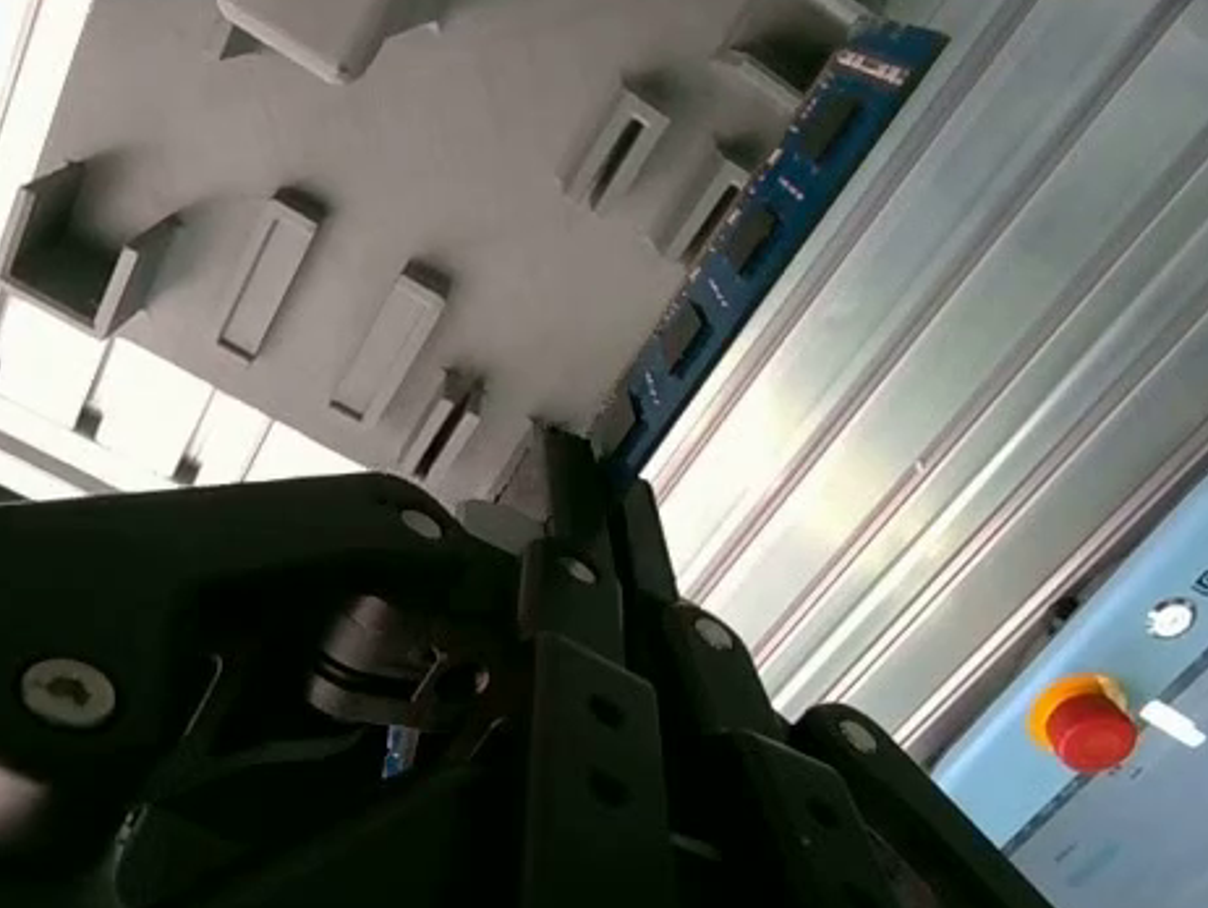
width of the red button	1.2 inches
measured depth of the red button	15.0 inches
